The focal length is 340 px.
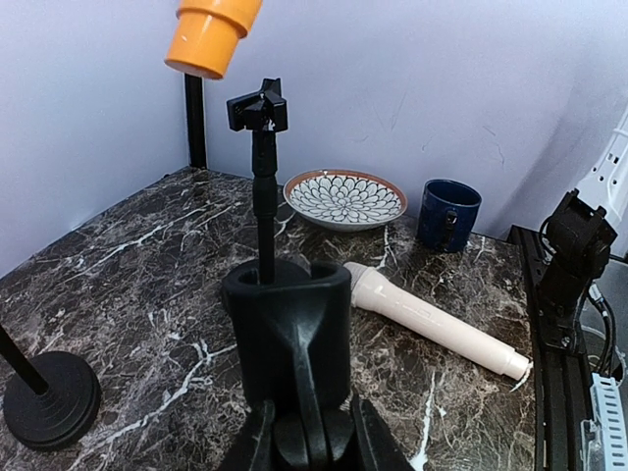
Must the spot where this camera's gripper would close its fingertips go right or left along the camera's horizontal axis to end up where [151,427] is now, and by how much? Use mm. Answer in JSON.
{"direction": "left", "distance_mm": 135}

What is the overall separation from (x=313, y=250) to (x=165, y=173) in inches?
17.65

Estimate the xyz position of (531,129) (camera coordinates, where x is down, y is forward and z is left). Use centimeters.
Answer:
(-18.7, 47.1, -39.0)

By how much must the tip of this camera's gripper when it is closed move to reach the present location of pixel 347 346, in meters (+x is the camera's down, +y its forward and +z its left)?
(-0.020, 0.009, -0.011)

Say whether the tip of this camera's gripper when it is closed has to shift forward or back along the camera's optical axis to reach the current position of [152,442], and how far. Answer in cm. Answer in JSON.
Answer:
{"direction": "forward", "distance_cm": 13.4}

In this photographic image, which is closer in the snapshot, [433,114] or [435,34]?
[435,34]

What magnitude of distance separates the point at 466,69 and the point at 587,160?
0.276m

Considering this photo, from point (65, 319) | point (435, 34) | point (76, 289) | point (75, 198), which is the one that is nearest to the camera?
point (65, 319)

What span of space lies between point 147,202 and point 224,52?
0.544 m

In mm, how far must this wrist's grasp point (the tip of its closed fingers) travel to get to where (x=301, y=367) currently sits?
20

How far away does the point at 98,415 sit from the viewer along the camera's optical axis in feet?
0.778

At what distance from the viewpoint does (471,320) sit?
1.189 ft

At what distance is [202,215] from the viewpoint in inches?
21.45

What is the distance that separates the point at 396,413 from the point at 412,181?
1.506 ft

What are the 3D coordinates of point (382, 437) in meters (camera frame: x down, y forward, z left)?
(0.046, 0.067, -0.018)

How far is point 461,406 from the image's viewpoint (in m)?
0.266

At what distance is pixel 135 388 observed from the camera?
0.269 metres

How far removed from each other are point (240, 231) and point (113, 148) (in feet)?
1.057

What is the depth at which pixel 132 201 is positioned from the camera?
22.92 inches

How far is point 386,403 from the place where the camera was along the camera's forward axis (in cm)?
27.3

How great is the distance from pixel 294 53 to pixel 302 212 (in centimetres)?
32.9

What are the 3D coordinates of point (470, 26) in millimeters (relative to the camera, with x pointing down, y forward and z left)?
(-348, 434, -272)

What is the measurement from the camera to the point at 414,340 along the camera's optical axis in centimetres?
33.7

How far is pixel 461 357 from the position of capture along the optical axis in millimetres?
316

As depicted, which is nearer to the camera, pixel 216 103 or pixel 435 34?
pixel 435 34

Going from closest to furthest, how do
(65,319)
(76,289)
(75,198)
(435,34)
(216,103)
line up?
(65,319) < (76,289) < (435,34) < (75,198) < (216,103)

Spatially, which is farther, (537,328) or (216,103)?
(216,103)
